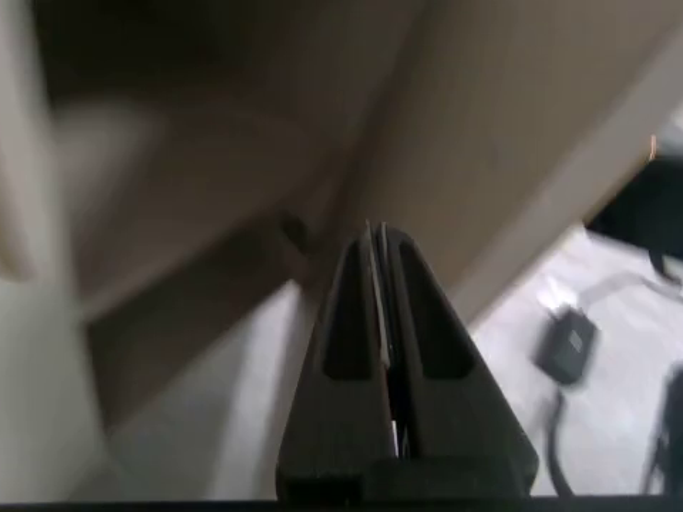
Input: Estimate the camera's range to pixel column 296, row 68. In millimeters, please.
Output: It's 575 mm away.
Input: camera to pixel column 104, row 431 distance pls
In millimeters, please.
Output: It's 571 mm away.
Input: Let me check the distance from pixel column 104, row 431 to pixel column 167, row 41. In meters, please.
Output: Roughly 0.534 m in a straight line.
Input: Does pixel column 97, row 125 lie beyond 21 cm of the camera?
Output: Yes.
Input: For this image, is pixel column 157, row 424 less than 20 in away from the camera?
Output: No.
